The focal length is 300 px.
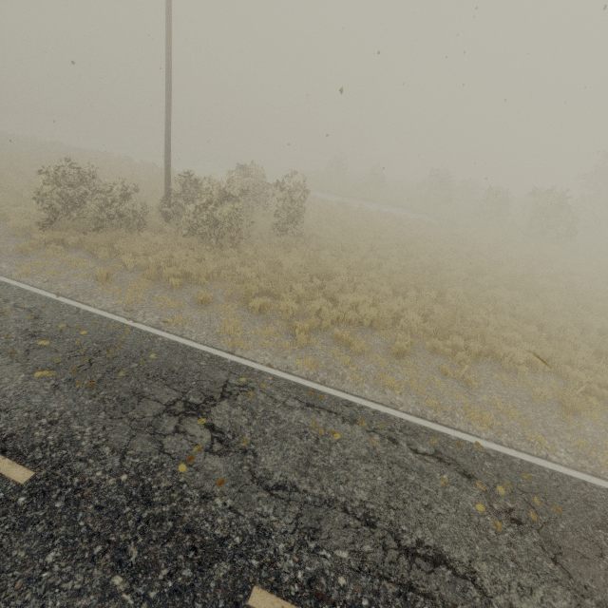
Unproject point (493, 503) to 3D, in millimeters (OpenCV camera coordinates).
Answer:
(3047, 3215, 4887)

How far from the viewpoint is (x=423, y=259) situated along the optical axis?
564 inches

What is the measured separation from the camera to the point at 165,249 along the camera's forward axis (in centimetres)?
1229

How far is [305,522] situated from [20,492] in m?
3.92

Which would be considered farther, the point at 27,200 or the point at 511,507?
the point at 27,200

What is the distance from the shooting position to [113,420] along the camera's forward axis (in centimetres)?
526

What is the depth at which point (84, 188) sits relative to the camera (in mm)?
12023

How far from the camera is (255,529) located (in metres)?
4.12

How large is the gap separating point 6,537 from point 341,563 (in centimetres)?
417

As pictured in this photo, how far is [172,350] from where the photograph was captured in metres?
7.09

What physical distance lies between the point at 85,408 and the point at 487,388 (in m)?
8.76

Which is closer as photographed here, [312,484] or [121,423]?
[312,484]

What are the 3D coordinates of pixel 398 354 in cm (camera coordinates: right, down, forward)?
(258, 139, 831)

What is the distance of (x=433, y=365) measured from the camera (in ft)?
26.7

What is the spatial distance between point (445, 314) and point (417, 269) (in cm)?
426

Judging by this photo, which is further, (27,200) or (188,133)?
(188,133)

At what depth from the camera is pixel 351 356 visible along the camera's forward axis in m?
8.00

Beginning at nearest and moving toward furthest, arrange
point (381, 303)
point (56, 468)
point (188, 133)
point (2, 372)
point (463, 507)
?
point (56, 468) → point (463, 507) → point (2, 372) → point (381, 303) → point (188, 133)

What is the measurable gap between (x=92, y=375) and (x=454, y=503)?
6.93 m

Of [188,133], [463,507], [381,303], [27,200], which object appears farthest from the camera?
[188,133]

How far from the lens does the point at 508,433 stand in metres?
6.43

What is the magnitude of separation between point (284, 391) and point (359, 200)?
80.7 feet
